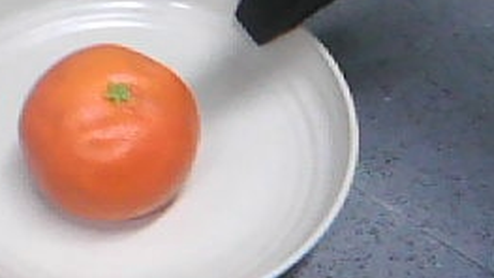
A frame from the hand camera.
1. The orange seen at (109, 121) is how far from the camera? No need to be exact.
~14 inches
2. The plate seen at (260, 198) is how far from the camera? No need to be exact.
~17 inches
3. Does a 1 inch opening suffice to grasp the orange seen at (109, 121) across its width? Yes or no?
no
